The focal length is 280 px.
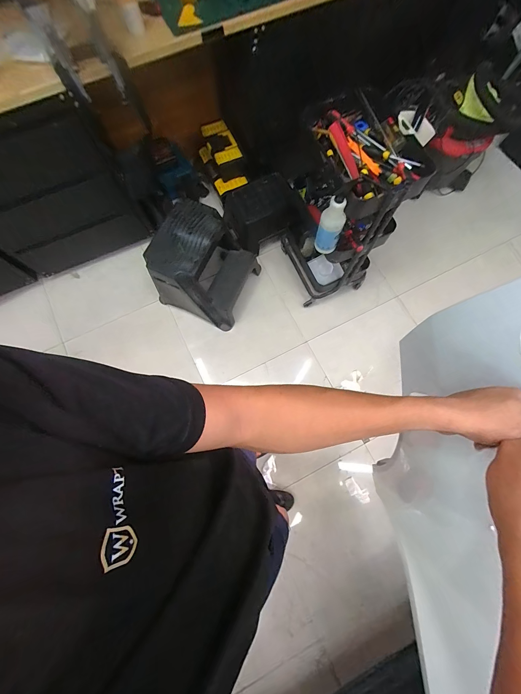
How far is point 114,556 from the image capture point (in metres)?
0.17

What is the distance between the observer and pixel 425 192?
70.59 inches

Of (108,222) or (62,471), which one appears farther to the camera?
(108,222)

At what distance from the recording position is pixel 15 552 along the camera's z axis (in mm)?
145

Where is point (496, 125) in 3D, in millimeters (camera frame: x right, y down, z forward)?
(1174, -1103, 1388)

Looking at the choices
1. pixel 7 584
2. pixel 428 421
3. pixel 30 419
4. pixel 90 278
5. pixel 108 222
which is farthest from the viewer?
pixel 90 278

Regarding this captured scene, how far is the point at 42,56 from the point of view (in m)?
0.87

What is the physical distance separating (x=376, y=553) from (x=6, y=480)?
162.0 cm

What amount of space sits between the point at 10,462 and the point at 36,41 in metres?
1.30

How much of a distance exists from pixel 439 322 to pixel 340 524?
1.29 metres

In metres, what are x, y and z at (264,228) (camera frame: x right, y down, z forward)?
(0.020, -0.663, 1.556)

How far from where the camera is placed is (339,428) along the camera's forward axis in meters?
0.33

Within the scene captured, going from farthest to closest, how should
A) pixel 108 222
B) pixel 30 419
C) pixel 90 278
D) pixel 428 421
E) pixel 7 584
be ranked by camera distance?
pixel 90 278, pixel 108 222, pixel 428 421, pixel 30 419, pixel 7 584

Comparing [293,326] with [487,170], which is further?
[487,170]

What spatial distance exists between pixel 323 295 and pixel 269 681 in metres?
1.77

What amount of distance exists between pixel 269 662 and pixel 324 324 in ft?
5.21

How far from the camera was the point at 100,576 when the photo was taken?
0.17 meters

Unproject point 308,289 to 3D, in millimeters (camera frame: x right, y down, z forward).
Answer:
(272, -325, 1584)

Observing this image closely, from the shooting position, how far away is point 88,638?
15.2 cm

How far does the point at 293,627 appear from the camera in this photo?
1.26 metres

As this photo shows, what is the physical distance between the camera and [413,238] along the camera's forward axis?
1649mm

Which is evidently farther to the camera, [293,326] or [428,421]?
[293,326]

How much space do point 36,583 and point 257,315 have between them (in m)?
1.52
